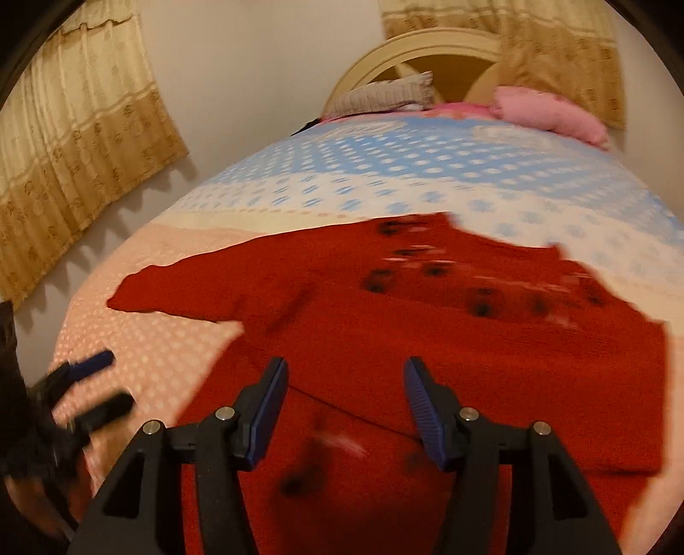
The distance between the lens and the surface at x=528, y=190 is thirty-four centimetres.
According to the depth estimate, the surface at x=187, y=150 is one hundred thirty-five centimetres from the camera.
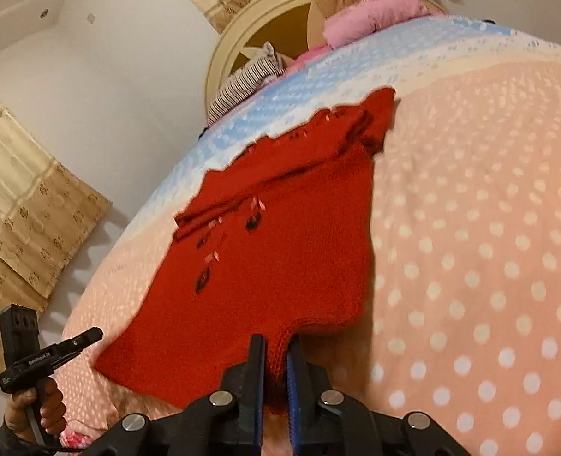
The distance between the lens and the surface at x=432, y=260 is sixteen centimetres.
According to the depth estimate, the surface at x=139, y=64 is one hundred ninety-eight centimetres from the camera.
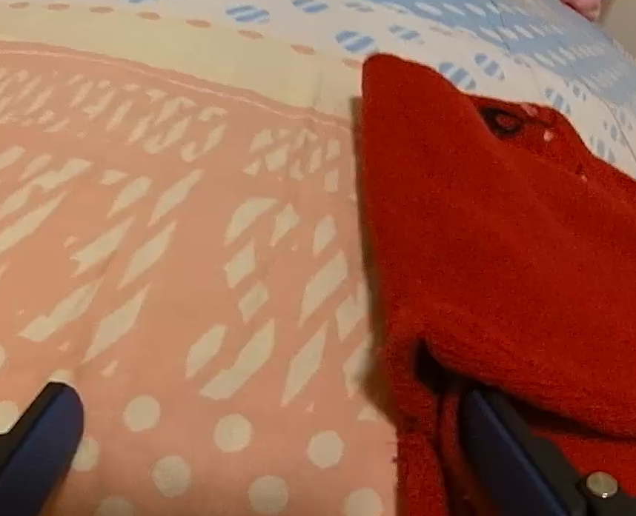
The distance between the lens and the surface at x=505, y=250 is thirteen centimetres.
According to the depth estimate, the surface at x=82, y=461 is nine centimetres from the camera.
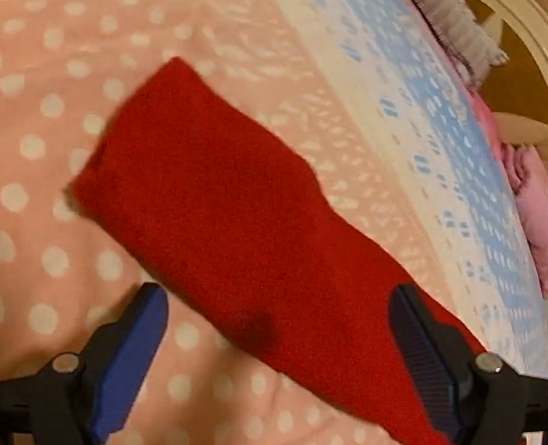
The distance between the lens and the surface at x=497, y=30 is one hundred thirty-one centimetres.
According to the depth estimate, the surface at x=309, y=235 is sixteen centimetres from the camera.
